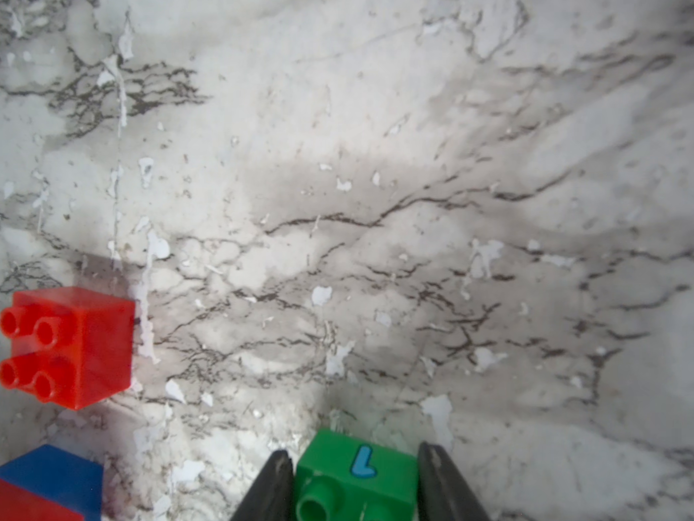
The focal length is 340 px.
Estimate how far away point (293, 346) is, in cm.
10.7
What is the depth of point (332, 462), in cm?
8.5
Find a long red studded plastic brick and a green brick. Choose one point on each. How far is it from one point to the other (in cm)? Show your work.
Long red studded plastic brick: pixel (67, 327), depth ~ 10.6 cm
Green brick: pixel (354, 498), depth ~ 7.9 cm
Offset in the image plane ~ 9.6 cm
Depth offset = 10.6 - 7.9 = 2.7 cm
Straight-line distance = sqrt(offset in the image plane**2 + depth offset**2) = sqrt(9.6**2 + 2.7**2) = 10.0 cm
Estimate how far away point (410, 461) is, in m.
0.09
